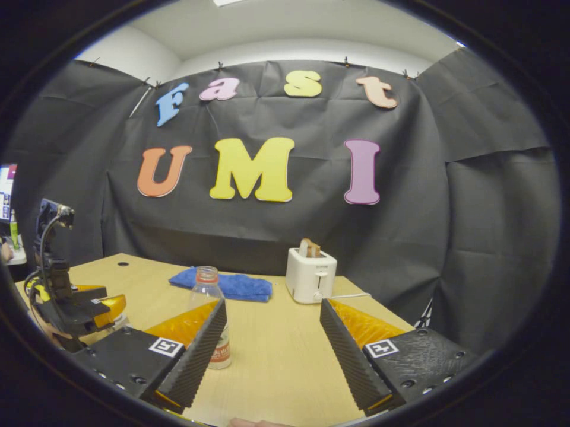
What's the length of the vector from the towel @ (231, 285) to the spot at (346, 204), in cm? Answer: I'd say 54.1 centimetres.
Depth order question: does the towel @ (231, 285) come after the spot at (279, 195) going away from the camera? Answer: No.
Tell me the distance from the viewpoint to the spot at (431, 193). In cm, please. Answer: I'd estimate 65.1 centimetres.
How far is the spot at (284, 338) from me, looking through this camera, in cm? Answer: Depth: 33.7 centimetres.
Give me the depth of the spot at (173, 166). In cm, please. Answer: 83.1 centimetres.
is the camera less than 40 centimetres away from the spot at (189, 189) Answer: No.
